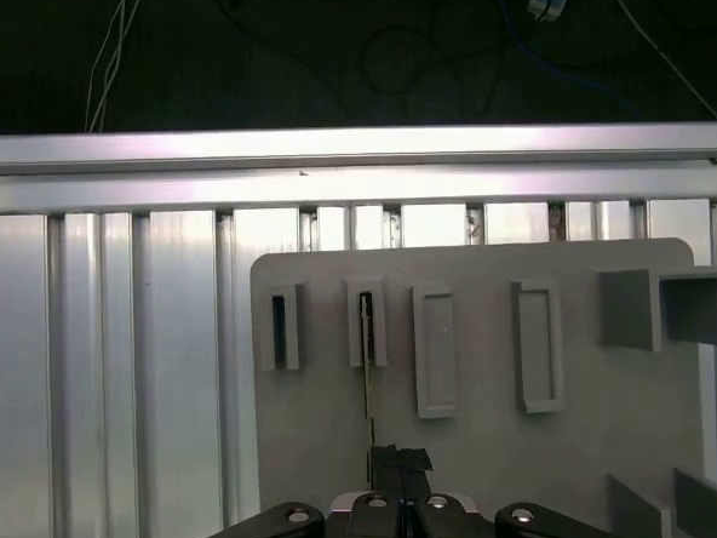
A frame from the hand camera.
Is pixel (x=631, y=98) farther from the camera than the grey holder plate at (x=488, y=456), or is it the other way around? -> Pixel (x=631, y=98)
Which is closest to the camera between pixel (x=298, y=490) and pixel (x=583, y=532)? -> Pixel (x=583, y=532)
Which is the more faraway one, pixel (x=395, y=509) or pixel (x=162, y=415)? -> Pixel (x=162, y=415)
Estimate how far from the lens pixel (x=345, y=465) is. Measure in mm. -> Roughly 216 mm
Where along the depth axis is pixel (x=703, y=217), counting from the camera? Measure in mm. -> Roughly 230 mm
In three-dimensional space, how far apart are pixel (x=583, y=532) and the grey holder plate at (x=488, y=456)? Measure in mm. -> Roughly 121 mm
